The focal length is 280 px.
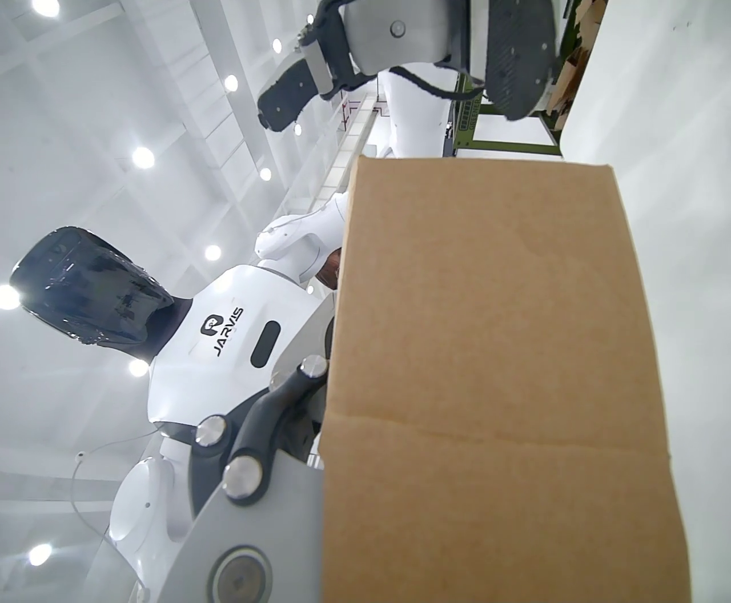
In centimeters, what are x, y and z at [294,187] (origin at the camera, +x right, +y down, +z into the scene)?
(-133.8, -215.2, 561.0)

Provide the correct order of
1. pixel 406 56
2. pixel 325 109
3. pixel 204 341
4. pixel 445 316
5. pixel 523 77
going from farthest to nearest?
1. pixel 325 109
2. pixel 204 341
3. pixel 406 56
4. pixel 523 77
5. pixel 445 316

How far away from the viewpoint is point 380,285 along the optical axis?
0.216 feet

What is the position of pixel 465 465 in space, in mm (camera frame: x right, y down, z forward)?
(20, 33, 50)

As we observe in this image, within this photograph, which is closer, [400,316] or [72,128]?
[400,316]

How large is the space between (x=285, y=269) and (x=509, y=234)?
497 millimetres

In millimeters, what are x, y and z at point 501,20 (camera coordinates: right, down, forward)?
(54, -103, 94)

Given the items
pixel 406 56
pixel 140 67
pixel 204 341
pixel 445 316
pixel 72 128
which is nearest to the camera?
pixel 445 316

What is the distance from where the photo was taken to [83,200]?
9.417 ft

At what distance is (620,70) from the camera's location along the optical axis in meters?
0.31

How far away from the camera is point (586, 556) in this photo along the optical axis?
41mm

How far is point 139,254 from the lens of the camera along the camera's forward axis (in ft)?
11.29

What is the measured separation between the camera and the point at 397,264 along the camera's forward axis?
6.8 cm

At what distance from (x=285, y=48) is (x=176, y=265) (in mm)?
4284

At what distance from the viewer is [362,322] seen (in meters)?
0.06

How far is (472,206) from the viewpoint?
0.238 feet

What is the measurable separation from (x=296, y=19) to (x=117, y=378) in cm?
655.9

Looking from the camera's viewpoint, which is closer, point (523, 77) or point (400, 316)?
point (400, 316)

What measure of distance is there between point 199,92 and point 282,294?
466.7 centimetres

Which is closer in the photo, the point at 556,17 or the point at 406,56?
the point at 556,17

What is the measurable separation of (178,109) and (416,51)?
4.75 meters

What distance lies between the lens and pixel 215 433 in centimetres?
7.0

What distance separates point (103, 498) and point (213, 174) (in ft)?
15.27
